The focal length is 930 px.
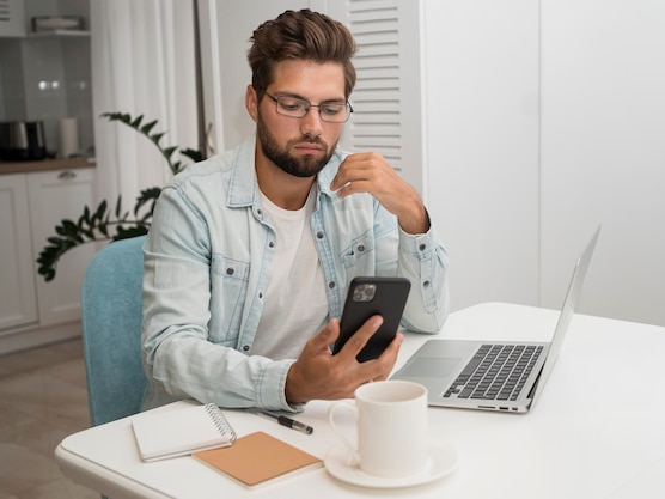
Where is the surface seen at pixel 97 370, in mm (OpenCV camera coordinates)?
(-418, 215, 1645)

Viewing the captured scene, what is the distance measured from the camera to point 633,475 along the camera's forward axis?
1.09 m

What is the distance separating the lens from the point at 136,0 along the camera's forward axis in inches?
151

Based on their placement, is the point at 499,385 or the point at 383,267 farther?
the point at 383,267

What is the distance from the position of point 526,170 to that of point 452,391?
171 cm

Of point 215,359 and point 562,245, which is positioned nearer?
point 215,359

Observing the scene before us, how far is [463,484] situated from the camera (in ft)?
3.53

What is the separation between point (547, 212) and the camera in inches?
117

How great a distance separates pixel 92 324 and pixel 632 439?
931 mm

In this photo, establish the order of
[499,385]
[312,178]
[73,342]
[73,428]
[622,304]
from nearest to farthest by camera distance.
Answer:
[499,385], [312,178], [622,304], [73,428], [73,342]

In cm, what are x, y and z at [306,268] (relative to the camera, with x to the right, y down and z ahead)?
(-5, 4, 178)

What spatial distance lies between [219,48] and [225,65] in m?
0.07

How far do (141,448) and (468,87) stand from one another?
2.01 m

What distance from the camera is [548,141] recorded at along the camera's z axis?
2930 mm

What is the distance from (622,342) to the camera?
1627mm

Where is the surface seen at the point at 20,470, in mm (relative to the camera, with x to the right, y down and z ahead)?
(-1054, 749, 3128)

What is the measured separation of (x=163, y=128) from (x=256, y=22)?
71 cm

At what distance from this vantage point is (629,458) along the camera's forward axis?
1.14 meters

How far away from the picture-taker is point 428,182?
2.91 metres

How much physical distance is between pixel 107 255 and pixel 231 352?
1.32 feet

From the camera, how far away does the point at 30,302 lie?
4.56 meters

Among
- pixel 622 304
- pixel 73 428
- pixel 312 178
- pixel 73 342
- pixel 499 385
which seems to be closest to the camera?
pixel 499 385
